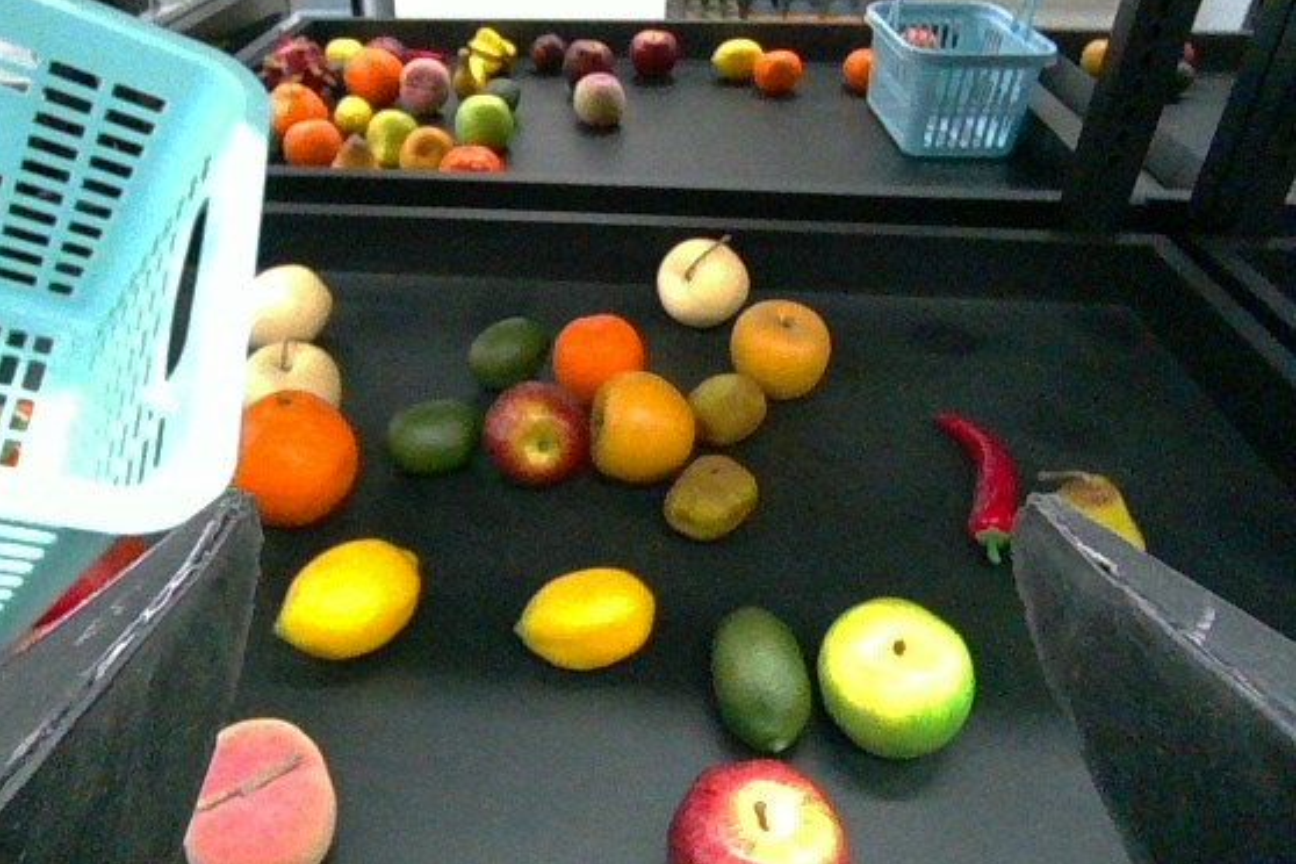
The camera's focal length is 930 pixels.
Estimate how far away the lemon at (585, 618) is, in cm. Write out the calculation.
Real size ~ 8.5 cm
Opposite edges: (519, 618), (653, 618)
Size in pixels = 653 - 519 = 134 px
Distance from the camera = focal length * real size / size in pixels = 930 * 8.5 / 134 = 59.0 cm
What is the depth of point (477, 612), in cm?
62.5
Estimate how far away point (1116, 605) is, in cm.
8.4
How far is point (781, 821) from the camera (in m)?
0.432
